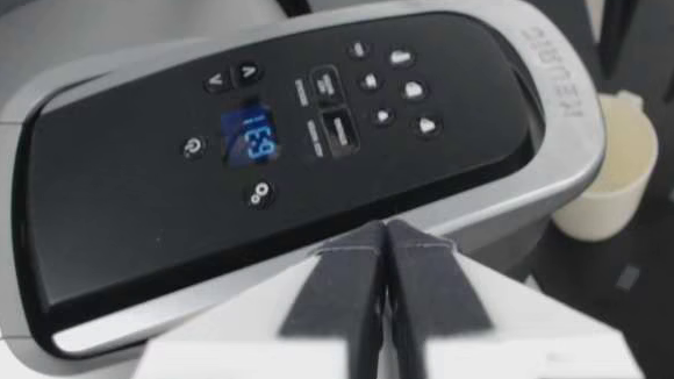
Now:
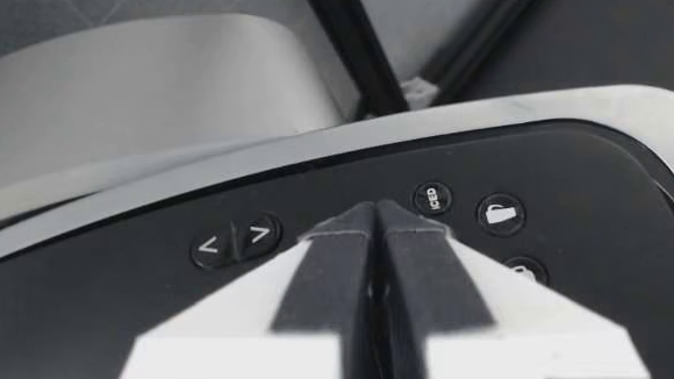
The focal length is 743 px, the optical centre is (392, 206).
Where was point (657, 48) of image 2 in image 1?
hidden
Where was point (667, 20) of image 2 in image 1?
hidden
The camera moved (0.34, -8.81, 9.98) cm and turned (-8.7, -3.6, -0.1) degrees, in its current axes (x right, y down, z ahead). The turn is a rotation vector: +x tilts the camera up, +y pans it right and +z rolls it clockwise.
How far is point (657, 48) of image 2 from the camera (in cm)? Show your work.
Same point in image 1: hidden, so can't triangulate
Depth by eye ≈ 47.7 cm
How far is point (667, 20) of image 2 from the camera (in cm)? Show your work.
Same point in image 1: hidden, so can't triangulate
Depth by eye ≈ 48.0 cm
